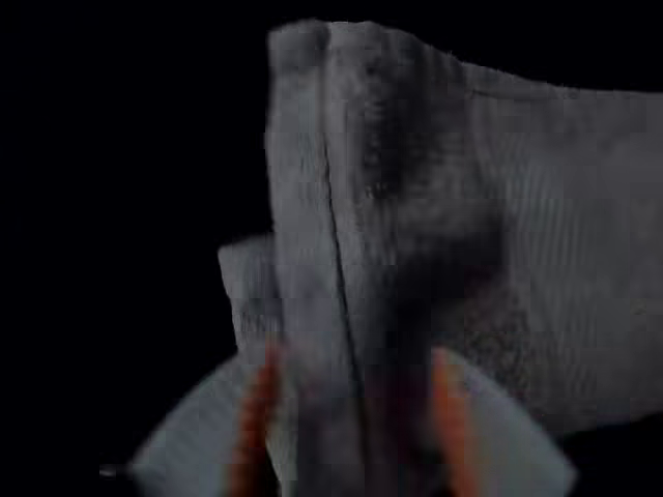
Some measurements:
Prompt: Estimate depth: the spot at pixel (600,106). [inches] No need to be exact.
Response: 8

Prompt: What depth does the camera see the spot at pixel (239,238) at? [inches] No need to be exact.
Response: 6

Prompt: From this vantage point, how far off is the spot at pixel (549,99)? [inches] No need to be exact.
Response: 8

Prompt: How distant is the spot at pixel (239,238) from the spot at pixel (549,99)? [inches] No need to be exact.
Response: 5

